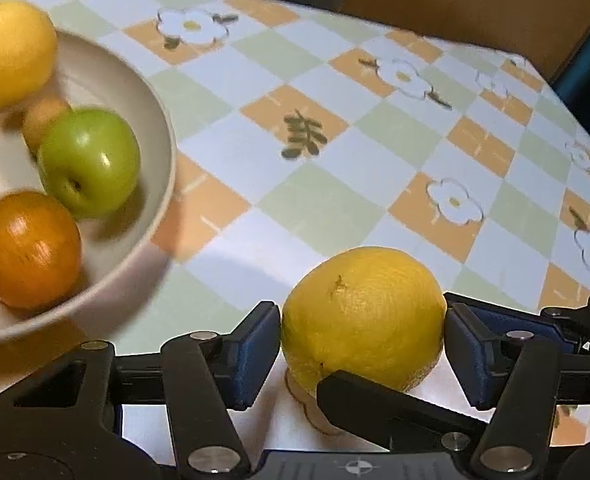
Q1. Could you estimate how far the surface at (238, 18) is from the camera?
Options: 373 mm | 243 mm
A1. 373 mm

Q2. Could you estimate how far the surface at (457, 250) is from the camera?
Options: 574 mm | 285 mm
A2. 285 mm

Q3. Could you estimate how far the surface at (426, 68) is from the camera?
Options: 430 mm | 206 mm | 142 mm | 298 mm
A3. 430 mm

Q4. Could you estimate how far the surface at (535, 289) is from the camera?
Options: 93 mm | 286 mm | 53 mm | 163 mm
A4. 286 mm

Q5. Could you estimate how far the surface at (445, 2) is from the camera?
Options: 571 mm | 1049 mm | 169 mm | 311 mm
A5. 571 mm

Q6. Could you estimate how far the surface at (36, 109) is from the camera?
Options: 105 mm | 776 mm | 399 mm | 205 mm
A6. 205 mm

